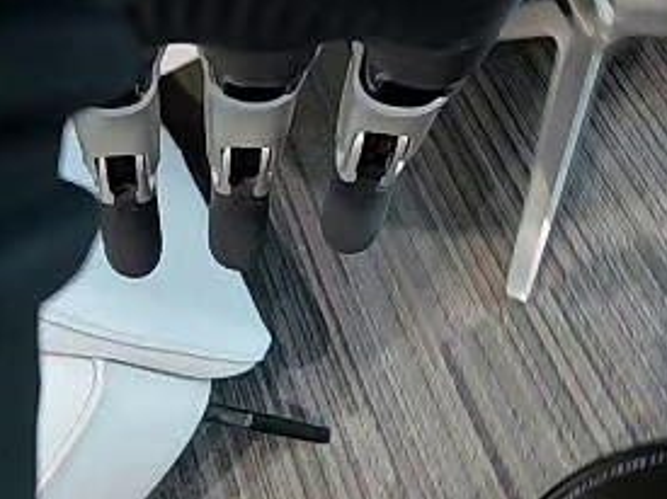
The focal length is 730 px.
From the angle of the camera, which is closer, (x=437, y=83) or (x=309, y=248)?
(x=437, y=83)

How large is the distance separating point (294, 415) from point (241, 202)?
65.6cm

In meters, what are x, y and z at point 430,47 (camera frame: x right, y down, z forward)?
(0.010, -0.022, 0.086)

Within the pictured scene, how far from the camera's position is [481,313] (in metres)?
0.70

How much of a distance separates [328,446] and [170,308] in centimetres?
28.3

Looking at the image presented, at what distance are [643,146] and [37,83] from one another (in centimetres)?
65.6

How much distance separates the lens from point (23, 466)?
6.0cm

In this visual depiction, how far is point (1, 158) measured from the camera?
51 millimetres

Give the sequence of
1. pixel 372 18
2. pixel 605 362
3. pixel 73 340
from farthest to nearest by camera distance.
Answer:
1. pixel 605 362
2. pixel 73 340
3. pixel 372 18

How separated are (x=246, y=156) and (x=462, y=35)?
0.244ft

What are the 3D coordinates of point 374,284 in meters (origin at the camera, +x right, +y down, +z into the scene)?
(0.039, 0.038, 0.773)

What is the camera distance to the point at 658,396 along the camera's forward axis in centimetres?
59.8

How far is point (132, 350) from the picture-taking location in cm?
50.9

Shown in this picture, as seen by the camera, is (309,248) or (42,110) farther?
(309,248)

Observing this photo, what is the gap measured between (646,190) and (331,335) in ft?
1.05

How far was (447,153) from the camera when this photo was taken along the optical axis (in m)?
0.75

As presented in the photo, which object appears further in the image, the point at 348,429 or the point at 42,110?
the point at 348,429

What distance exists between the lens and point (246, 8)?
0.225ft

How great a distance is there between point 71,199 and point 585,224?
2.112 feet

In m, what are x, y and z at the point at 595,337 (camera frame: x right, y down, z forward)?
(0.207, 0.074, 0.636)

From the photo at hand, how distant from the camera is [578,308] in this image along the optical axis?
65.0 cm

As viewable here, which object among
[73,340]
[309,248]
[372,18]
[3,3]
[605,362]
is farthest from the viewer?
[309,248]

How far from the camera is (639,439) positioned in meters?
0.60
